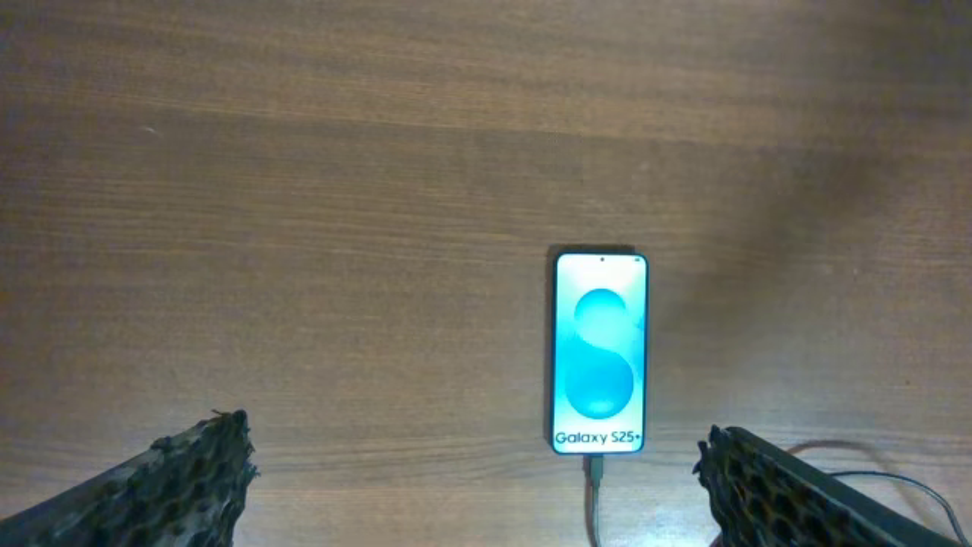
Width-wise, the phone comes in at 0.077 metres.
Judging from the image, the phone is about 0.159 metres long.
